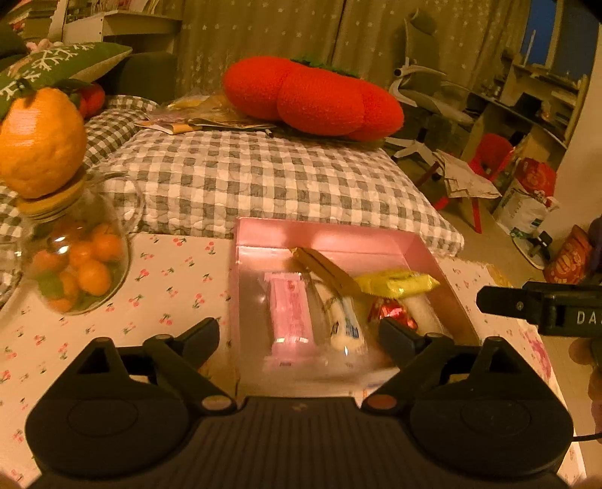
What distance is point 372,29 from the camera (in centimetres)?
137.1

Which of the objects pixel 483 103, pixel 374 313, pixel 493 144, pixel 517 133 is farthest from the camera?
pixel 483 103

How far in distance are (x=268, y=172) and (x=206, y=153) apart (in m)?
0.096

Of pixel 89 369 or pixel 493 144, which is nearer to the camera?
pixel 89 369

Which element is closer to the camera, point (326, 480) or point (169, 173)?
point (326, 480)

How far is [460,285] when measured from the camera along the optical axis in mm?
386

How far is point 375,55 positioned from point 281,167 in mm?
1776

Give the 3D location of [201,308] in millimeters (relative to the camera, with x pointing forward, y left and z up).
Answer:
(275, 100, -55)

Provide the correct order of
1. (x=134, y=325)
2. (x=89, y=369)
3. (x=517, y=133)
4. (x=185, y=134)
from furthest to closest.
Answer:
(x=517, y=133)
(x=185, y=134)
(x=134, y=325)
(x=89, y=369)

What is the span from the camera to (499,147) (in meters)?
1.061

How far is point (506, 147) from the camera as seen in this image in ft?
3.310

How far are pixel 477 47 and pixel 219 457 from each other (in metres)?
2.551

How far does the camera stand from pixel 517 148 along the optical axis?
1.250m

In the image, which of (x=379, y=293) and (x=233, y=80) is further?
(x=233, y=80)

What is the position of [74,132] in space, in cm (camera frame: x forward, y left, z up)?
(16.1, 18.8, 10.3)

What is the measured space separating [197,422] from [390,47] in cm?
215.3

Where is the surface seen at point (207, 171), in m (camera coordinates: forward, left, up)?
(0.341, 0.119, 0.110)

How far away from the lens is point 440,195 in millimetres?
1444

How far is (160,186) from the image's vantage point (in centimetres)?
31.5

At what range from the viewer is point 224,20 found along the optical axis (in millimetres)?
1302

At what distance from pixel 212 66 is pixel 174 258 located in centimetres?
181.6

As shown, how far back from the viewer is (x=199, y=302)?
11.00 inches

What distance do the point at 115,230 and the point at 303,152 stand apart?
29.8cm
